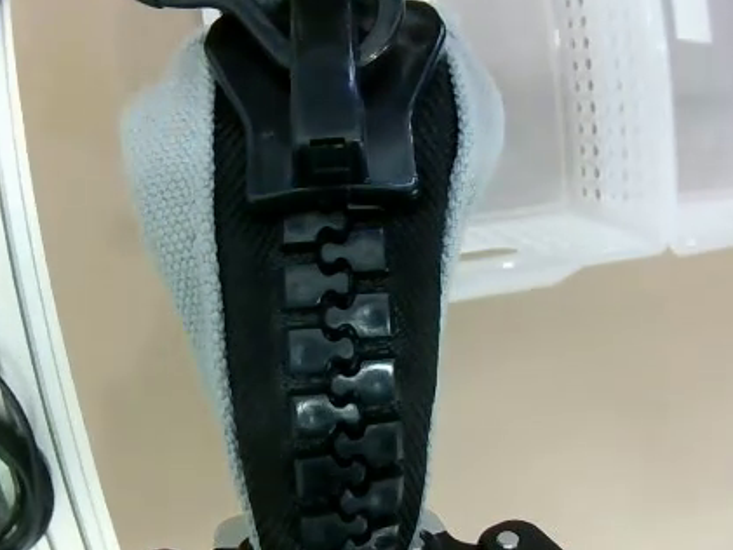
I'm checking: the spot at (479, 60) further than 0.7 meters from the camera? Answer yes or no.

No

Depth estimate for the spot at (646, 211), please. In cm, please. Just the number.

30.4

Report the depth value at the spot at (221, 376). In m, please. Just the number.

0.078

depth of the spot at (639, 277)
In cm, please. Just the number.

39.0

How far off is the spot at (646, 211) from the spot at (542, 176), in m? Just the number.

0.068

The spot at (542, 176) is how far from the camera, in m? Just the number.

0.351

